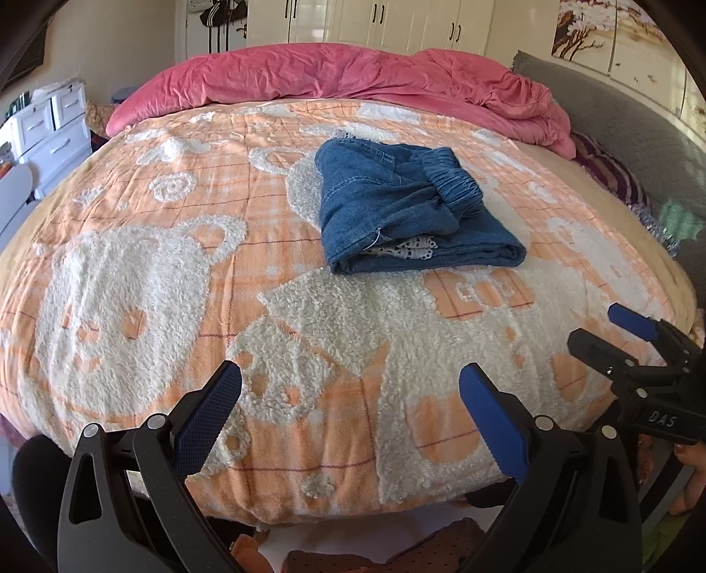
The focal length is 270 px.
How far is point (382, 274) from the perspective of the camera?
0.20 m

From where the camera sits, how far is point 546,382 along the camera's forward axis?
154 mm

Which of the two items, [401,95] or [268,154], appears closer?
[268,154]

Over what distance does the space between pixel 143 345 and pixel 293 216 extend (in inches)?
6.40

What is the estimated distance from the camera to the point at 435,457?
0.13m

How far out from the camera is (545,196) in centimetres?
36.3

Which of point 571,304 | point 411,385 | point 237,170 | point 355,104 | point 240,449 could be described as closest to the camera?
point 240,449

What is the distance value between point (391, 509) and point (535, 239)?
0.32 m

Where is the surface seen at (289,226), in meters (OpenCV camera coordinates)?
(-0.051, -0.054, 0.220)

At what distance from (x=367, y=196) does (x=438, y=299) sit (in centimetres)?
8.8

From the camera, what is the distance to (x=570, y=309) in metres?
0.20

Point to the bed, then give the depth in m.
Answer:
(132, 287), 0.160 m

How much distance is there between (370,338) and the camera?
0.536 feet

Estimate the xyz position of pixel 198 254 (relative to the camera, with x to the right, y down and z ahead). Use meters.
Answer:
(-0.119, -0.029, 0.188)

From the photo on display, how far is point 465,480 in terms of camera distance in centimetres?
12.7

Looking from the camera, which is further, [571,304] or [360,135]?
[360,135]

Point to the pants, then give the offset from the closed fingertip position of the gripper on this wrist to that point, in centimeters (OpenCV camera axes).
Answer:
(410,206), offset (4.1, -9.2, 4.4)

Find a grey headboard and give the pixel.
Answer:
[626, 128]

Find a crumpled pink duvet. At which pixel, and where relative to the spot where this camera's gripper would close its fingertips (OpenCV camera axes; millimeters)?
[353, 74], offset (9, -695, 500)

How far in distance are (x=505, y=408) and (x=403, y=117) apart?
62.5 centimetres

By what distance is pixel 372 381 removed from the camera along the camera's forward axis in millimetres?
148
